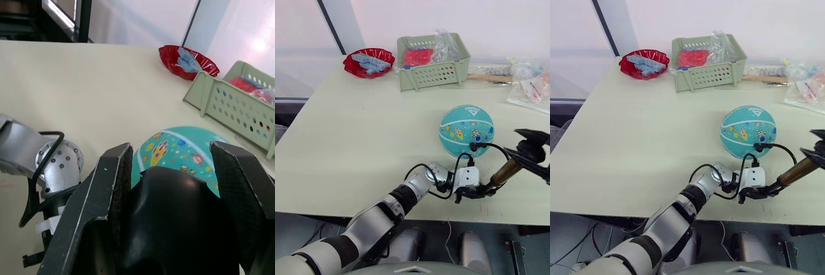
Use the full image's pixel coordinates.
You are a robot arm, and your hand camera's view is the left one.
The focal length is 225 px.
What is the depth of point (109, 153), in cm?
8.1
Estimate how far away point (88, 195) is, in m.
0.063
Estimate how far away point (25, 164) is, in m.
0.268
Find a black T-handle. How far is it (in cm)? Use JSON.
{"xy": [177, 223], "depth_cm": 6.7}
